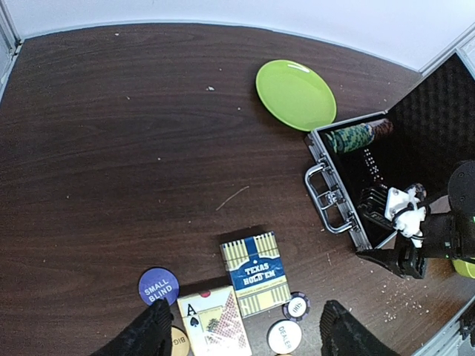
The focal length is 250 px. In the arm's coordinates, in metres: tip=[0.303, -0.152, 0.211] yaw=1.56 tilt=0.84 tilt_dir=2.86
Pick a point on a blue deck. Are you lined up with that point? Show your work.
Blue deck: at (256, 273)
Where the gripper would land if lowered straight down: (198, 290)
Gap right in the picture ≈ 0.066 m
Gap up in the picture ≈ 0.022 m
Picture right, in the arm's axes = (cos(yaw), sin(yaw)) = (cos(1.56), sin(1.56)) = (0.011, 1.000)
Picture up, in the arm's axes = (-sin(yaw), cos(yaw)) = (-1.000, 0.011)
Move = gap right × picture right + gap up × picture up = 0.066 × (0.011, 1.000) + 0.022 × (-1.000, 0.011) = (-0.021, 0.066) m
New position = tip + move = (0.303, -0.152) + (-0.021, 0.066) = (0.282, -0.086) m
Distance to move = √((-0.021)² + 0.066²) = 0.069 m
Lined up (within 0.02 m)? 0.069 ≥ 0.02, so no
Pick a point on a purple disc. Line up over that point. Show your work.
Purple disc: at (158, 286)
Where the gripper would land if lowered straight down: (198, 290)
Gap right in the picture ≈ -0.045 m
Gap up in the picture ≈ 0.002 m
Picture right, in the arm's axes = (cos(yaw), sin(yaw)) = (cos(1.56), sin(1.56)) = (0.011, 1.000)
Picture up, in the arm's axes = (-sin(yaw), cos(yaw)) = (-1.000, 0.011)
Move = gap right × picture right + gap up × picture up = -0.045 × (0.011, 1.000) + 0.002 × (-1.000, 0.011) = (-0.002, -0.045) m
New position = tip + move = (0.303, -0.152) + (-0.002, -0.045) = (0.301, -0.197) m
Distance to move = √((-0.002)² + (-0.045)²) = 0.045 m
Lined up already (within 0.02 m)? 0.045 ≥ 0.02, so no
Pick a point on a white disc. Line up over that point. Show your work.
White disc: at (283, 335)
Where the gripper would land if lowered straight down: (198, 290)
Gap right in the picture ≈ 0.111 m
Gap up in the picture ≈ -0.062 m
Picture right, in the arm's axes = (cos(yaw), sin(yaw)) = (cos(1.56), sin(1.56)) = (0.011, 1.000)
Picture up, in the arm's axes = (-sin(yaw), cos(yaw)) = (-1.000, 0.011)
Move = gap right × picture right + gap up × picture up = 0.111 × (0.011, 1.000) + (-0.062) × (-1.000, 0.011) = (0.063, 0.110) m
New position = tip + move = (0.303, -0.152) + (0.063, 0.110) = (0.366, -0.042) m
Distance to move = √(0.063² + 0.110²) = 0.127 m
Lined up already (within 0.02 m)? 0.127 ≥ 0.02, so no
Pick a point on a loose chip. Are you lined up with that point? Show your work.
Loose chip: at (297, 305)
Where the gripper would land if lowered straight down: (198, 290)
Gap right in the picture ≈ 0.130 m
Gap up in the picture ≈ -0.023 m
Picture right, in the arm's axes = (cos(yaw), sin(yaw)) = (cos(1.56), sin(1.56)) = (0.011, 1.000)
Picture up, in the arm's axes = (-sin(yaw), cos(yaw)) = (-1.000, 0.011)
Move = gap right × picture right + gap up × picture up = 0.130 × (0.011, 1.000) + (-0.023) × (-1.000, 0.011) = (0.024, 0.130) m
New position = tip + move = (0.303, -0.152) + (0.024, 0.130) = (0.327, -0.022) m
Distance to move = √(0.024² + 0.130²) = 0.132 m
Lined up (within 0.02 m)? 0.132 ≥ 0.02, so no
